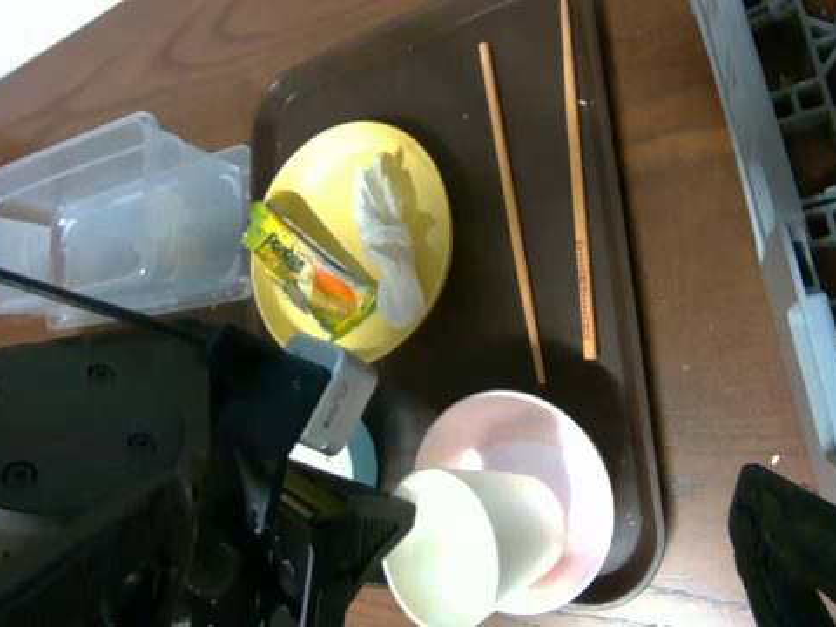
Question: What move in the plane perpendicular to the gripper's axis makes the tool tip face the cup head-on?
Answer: 1.4cm right and 14.2cm down, roughly.

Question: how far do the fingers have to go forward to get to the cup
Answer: Close to 12.5cm.

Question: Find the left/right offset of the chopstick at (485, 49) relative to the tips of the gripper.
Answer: 2.1cm right or so.

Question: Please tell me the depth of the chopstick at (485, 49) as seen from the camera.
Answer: 39.4cm, roughly.

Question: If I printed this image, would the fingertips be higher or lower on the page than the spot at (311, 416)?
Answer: The fingertips are lower in the image.

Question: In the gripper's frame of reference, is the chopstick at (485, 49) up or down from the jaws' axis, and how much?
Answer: 7.4cm up in the wrist view.

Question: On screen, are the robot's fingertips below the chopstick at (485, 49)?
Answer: Yes.

